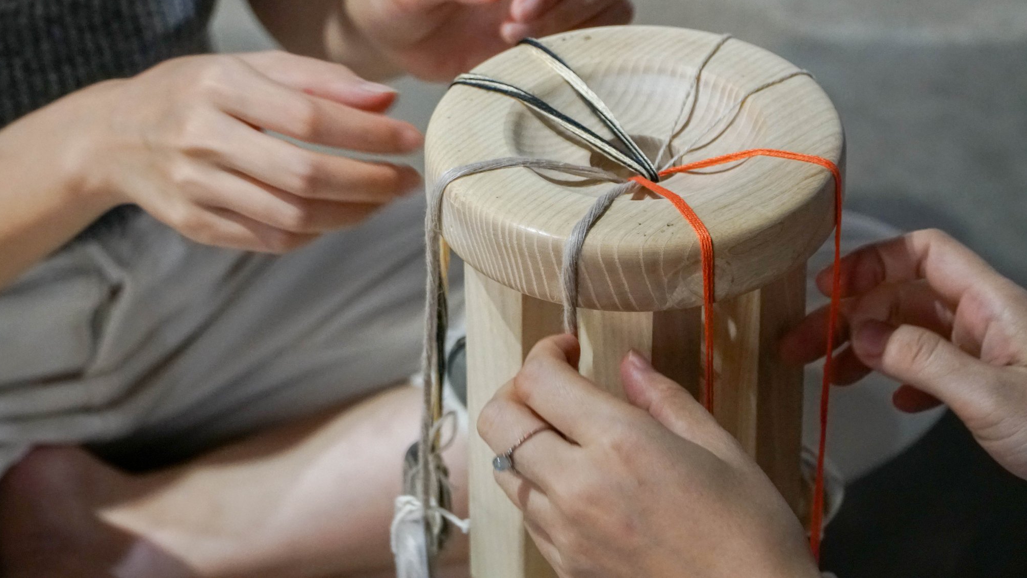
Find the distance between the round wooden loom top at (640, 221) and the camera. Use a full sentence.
From the viewpoint of this photo, the round wooden loom top at (640, 221) is 0.899 metres away.
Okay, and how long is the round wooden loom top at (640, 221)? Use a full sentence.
Tip to tip, the round wooden loom top at (640, 221) measures about 0.200 metres.
